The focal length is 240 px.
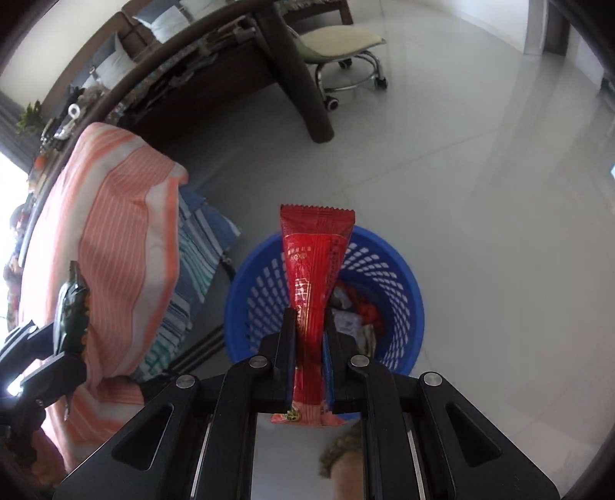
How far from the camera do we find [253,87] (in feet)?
2.206

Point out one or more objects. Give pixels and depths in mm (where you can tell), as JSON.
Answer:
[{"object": "basket", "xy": [400, 300]}, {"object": "red wrapper", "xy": [311, 269], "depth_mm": 117}, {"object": "green wrapper", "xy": [71, 308]}]

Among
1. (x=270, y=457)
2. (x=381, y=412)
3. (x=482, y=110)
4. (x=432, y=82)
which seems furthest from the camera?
(x=432, y=82)

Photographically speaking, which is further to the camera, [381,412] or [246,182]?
[246,182]

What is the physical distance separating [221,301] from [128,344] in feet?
1.281

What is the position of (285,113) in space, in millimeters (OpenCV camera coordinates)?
(-70, -507, 745)

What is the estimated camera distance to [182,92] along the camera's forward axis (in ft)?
1.898

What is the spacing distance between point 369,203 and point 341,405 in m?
0.543

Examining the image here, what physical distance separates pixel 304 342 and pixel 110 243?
8.24 inches

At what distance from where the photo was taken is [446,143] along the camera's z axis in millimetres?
542

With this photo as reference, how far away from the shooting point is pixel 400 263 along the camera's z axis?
0.843 feet

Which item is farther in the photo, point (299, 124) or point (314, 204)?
point (299, 124)

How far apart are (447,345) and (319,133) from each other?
0.642 m

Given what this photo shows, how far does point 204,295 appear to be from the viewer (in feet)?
1.457

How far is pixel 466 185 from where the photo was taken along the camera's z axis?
0.494 metres

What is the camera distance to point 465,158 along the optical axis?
51.4 centimetres

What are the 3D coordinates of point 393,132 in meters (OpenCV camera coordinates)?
(0.262, -0.360, 0.599)

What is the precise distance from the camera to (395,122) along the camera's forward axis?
608mm
